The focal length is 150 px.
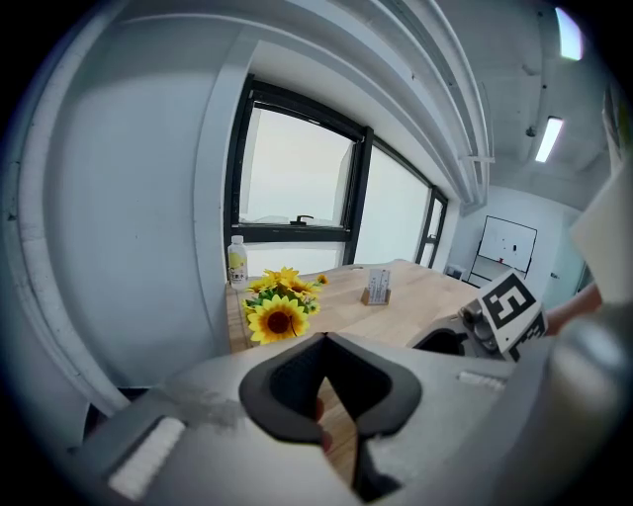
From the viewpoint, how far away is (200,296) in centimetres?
47.9

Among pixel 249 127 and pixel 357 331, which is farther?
pixel 249 127

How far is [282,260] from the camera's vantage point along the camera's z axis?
96.5cm

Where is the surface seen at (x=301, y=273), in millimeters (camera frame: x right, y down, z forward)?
(-129, 135, 1076)

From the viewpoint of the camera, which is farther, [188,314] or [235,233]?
[235,233]

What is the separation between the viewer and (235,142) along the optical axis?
0.570 metres

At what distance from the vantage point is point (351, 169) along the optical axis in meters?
1.031

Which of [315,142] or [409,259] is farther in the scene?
[409,259]

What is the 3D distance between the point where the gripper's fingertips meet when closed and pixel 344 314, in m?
0.376

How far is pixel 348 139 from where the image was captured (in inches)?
37.07

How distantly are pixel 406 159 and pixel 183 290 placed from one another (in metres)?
2.021

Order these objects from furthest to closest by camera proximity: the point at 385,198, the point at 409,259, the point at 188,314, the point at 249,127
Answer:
the point at 409,259, the point at 385,198, the point at 249,127, the point at 188,314

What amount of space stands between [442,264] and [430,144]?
7.812ft

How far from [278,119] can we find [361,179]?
691 millimetres

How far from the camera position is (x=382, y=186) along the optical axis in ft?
4.136

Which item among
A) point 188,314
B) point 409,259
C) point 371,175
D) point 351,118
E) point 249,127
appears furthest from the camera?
point 409,259

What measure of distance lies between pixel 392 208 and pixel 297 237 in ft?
3.585

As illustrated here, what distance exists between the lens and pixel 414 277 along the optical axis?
833 millimetres

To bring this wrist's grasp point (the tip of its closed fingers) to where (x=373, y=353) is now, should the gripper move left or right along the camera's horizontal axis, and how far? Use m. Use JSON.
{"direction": "right", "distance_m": 0.021}

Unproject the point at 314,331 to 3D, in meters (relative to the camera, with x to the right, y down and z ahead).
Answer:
(-0.013, 0.204, 0.371)

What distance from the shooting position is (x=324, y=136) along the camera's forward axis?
0.859 meters

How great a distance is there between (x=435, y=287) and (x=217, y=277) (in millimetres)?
1074

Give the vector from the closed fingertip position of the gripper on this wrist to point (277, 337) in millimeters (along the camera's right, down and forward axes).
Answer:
(-72, 75, 99)

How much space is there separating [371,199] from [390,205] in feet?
1.040

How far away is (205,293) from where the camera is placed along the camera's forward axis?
48.0 cm

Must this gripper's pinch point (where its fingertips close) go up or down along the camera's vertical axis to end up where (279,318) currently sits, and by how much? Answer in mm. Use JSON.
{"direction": "down", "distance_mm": 51}

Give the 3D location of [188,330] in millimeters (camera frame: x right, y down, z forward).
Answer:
(-555, 323, 474)
